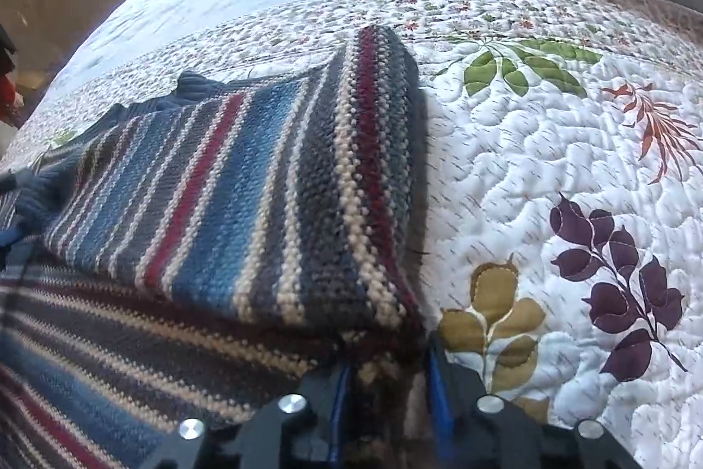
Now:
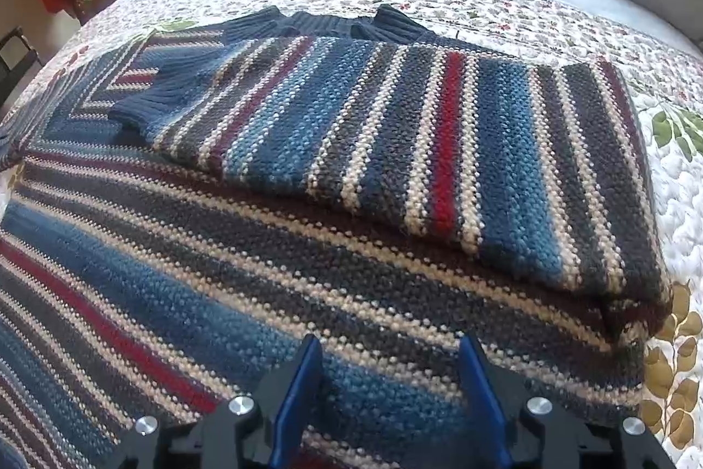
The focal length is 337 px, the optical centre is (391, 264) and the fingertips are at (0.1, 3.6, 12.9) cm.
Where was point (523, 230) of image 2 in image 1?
[210, 268]
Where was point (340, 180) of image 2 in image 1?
[109, 258]
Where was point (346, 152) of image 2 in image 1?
[122, 233]
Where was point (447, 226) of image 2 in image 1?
[152, 282]
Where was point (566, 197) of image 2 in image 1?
[270, 216]
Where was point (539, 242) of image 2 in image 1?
[218, 275]
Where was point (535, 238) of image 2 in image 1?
[216, 273]
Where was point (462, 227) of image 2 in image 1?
[161, 280]
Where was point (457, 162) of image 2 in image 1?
[188, 217]
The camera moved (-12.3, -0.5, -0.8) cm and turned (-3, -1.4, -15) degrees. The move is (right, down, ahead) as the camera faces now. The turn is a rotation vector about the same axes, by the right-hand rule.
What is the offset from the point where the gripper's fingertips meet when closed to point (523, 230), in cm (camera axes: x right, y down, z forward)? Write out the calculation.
In image 1: (210, 268)
Lens distortion: large, but it mostly cancels out here
Corrected for the turn = (210, 268) rotated by (3, 1.4, 15) degrees = (227, 205)
Disparity in x = 227 − 523 = -296 px
Pixels from centre = 227 − 391 = -164 px
Depth = (focal length × move right − pixels from centre × move ahead) ÷ disparity = (337 × (-12.3) − (-164) × (-0.8)) ÷ (-296) = (-4145.1 − 131.2) ÷ (-296) = -4276.3 ÷ (-296) = 14.4 cm
Right of the camera ≈ 6.0 cm
Down from the camera ≈ -1.6 cm
Offset = (right, down, depth) − fingertips = (6.0, -1.6, 14.4) − (0.1, 3.6, 12.9) = (5.9, -5.2, 1.5) cm
Is that point where the fingertips would close? no
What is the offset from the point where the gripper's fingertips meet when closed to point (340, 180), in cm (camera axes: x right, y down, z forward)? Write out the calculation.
In image 1: (109, 258)
Lens distortion: too large to triangulate
Estimated depth ≈ 14.9 cm
Right of the camera ≈ -2.4 cm
Down from the camera ≈ -3.9 cm
Offset = (right, down, depth) − fingertips = (-2.4, -3.9, 14.9) − (0.1, 3.6, 12.9) = (-2.5, -7.5, 2.0) cm
Is that point where the fingertips would close? no
